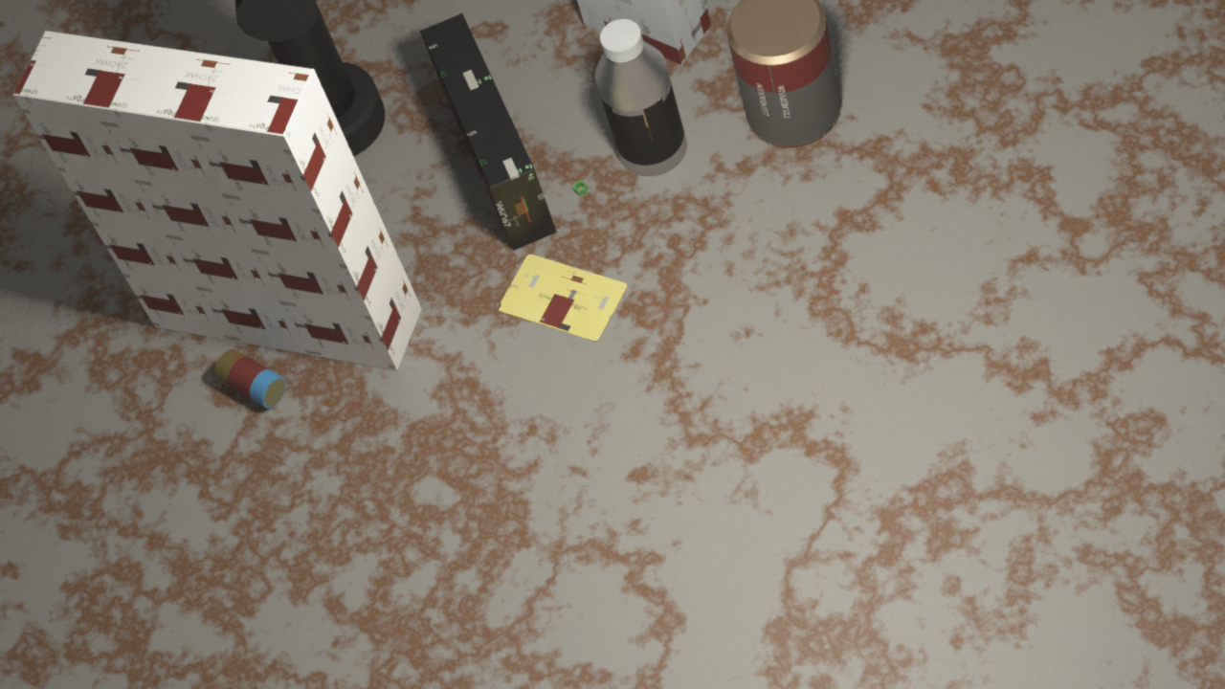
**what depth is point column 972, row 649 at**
179 centimetres

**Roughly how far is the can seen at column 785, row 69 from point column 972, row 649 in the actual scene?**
45 centimetres

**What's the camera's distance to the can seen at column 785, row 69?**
195 centimetres

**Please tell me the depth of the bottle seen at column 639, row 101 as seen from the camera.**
196 centimetres

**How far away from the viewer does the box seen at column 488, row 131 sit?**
199 centimetres

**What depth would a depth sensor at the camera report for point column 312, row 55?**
202 centimetres

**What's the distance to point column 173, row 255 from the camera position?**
194 centimetres

